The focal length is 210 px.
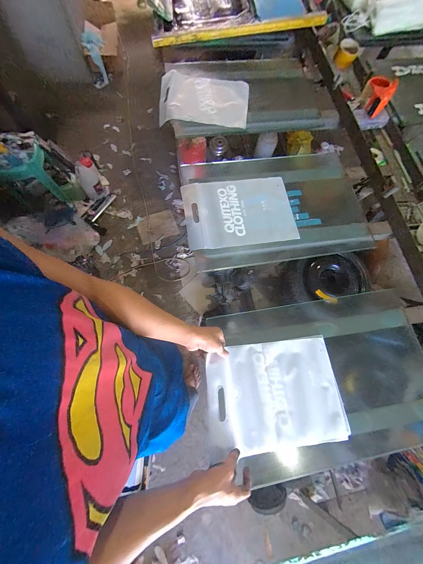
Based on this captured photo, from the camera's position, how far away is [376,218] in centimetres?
73.8

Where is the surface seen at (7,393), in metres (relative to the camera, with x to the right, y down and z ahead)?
(-0.163, 0.089, 0.165)

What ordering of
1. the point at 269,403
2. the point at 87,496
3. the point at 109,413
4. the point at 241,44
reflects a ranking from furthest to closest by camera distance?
1. the point at 241,44
2. the point at 269,403
3. the point at 109,413
4. the point at 87,496

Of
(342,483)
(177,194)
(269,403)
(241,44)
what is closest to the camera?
(269,403)

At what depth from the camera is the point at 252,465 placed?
492 millimetres

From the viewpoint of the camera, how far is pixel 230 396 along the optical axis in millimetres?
535

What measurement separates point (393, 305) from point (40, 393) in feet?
2.782

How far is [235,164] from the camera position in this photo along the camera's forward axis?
0.745 m

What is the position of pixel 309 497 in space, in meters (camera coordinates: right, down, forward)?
(0.559, 1.229, 1.175)

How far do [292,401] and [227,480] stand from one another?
24.5cm

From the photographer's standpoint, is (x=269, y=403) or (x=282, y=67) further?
(x=282, y=67)

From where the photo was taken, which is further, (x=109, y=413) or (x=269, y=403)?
(x=269, y=403)

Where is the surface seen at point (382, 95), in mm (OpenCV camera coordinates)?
(625, -681, 756)

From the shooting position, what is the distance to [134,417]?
334 mm

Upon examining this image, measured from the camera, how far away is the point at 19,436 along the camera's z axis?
0.543 feet

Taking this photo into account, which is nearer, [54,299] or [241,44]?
[54,299]

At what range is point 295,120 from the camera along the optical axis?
2.740 feet

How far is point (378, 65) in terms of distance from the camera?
1.196 meters

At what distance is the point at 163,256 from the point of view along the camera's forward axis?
61.83 inches

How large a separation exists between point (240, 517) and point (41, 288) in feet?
5.736

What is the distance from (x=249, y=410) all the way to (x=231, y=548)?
4.212ft

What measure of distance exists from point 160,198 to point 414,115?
152.6cm

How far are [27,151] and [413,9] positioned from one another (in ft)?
6.720
